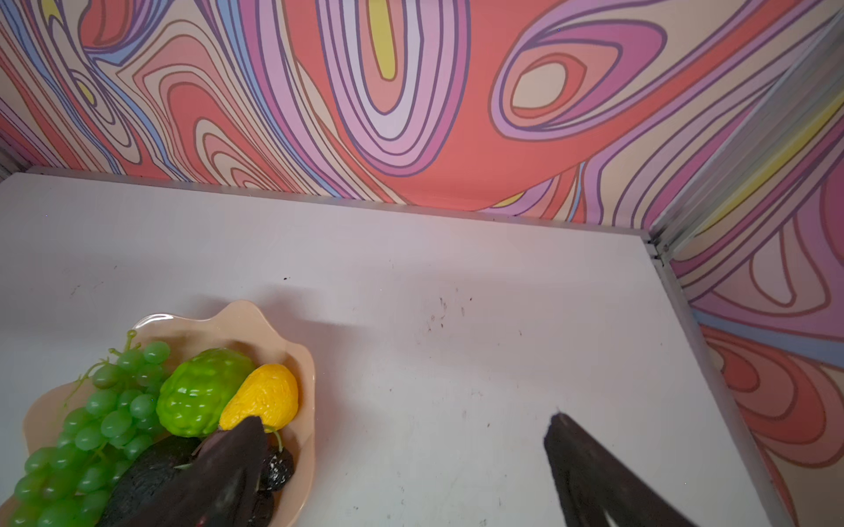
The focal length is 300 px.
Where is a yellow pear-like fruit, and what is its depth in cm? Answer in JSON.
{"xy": [265, 398], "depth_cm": 24.5}
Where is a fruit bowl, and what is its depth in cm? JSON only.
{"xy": [238, 330], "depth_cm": 31.9}
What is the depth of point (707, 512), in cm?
26.6
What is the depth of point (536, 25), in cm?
32.6
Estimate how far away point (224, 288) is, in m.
0.403
